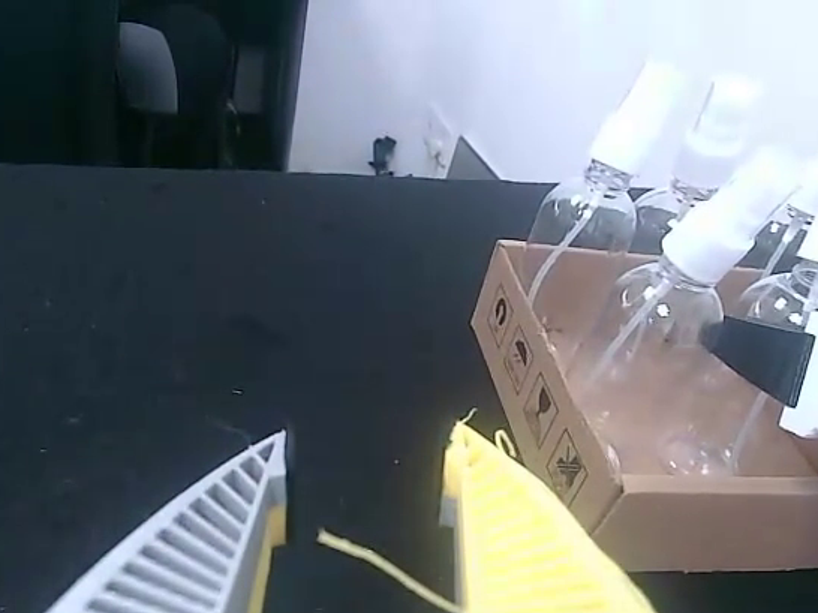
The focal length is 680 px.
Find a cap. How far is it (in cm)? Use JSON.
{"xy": [632, 128], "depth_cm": 25.5}
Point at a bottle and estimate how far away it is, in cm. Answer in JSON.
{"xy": [712, 149], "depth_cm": 26.1}
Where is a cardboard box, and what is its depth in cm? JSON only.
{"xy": [793, 516], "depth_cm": 25.0}
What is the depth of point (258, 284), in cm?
37.8
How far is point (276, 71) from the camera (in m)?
1.748
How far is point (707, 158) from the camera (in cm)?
26.3
